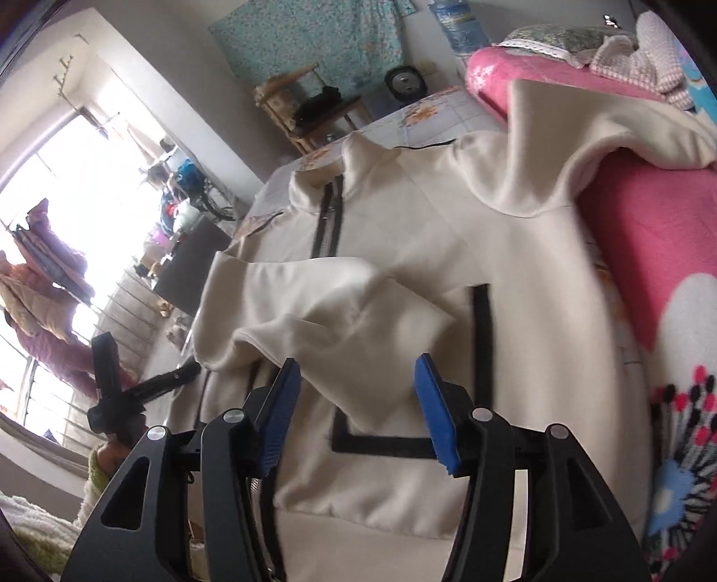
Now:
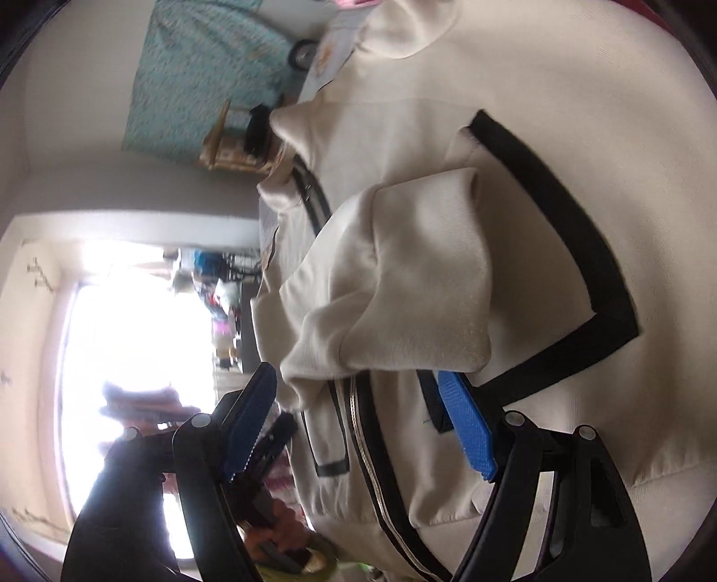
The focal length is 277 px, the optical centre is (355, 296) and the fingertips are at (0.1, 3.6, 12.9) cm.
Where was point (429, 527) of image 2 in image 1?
[288, 511]
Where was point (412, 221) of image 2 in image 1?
[395, 319]
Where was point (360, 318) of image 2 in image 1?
[324, 350]
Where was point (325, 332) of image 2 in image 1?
[297, 340]
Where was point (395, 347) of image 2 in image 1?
[335, 385]
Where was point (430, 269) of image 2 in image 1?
[385, 357]
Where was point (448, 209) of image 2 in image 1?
[419, 335]
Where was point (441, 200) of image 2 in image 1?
[420, 325]
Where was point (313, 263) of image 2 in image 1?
[298, 272]
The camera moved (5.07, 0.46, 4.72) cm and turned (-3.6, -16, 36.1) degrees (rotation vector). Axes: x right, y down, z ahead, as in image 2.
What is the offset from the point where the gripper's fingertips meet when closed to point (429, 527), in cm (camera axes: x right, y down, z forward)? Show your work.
Match in image 1: (288, 511)
Lens distortion: significant, but it mostly cancels in the depth
With the camera's turn undone = (288, 511) rotated by (3.6, 16, -36.1) degrees = (495, 467)
Disparity in x = 495 - 429 = 66 px
Pixels from centre = 495 - 355 = 140 px
Depth = (focal length * move right - pixels from centre * move ahead) / disparity = (277 * 5.07 - 140 * 4.72) / 66 = (1404.39 - 660.8) / 66 = 743.59 / 66 = 11.3 cm
Right of the camera: about 4.2 cm
Down from the camera: about 13.3 cm
From the fingertips = (right, down, depth) - fingertips = (4.2, 13.3, 11.3) - (0.1, 3.6, 12.9) = (4.1, 9.7, -1.6) cm
Between the fingers? no
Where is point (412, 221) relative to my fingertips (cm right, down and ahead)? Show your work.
Match in image 1: (395, 319)
Lens distortion: small
With the camera's turn undone = (395, 319) rotated by (3.6, 16, -36.1) degrees = (475, 248)
Disparity in x = 475 - 412 = 63 px
Pixels from centre = 475 - 355 = 120 px
Depth = (focal length * move right - pixels from centre * move ahead) / disparity = (277 * 5.07 - 120 * 4.72) / 63 = (1404.39 - 566.4) / 63 = 837.99 / 63 = 13.3 cm
Right of the camera: about 2.8 cm
Down from the camera: about -3.7 cm
From the fingertips = (right, down, depth) - fingertips = (2.8, -3.7, 13.3) - (0.1, 3.6, 12.9) = (2.7, -7.3, 0.4) cm
Between the fingers? no
